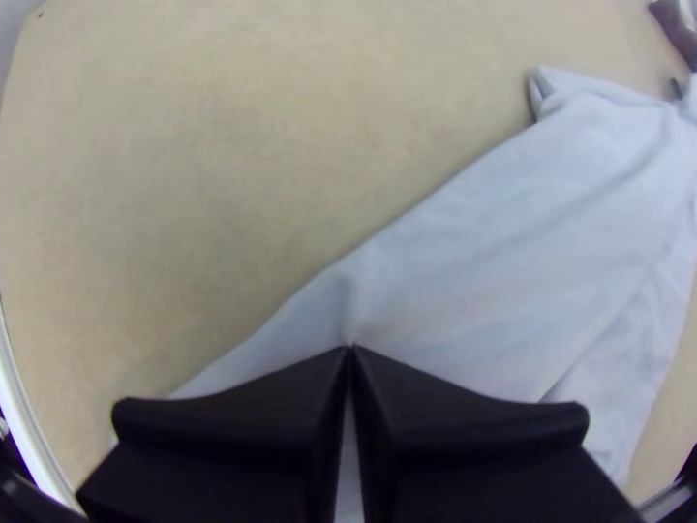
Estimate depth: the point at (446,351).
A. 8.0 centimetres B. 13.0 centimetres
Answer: B.
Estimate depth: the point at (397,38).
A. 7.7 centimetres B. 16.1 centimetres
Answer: B.
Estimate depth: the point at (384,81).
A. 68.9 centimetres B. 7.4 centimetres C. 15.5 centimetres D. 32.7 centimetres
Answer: C.
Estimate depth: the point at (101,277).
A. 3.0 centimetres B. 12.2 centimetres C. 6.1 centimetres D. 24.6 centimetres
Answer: B.
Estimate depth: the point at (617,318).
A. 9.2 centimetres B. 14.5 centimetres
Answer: B.
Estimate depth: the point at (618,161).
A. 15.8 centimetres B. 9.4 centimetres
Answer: A.
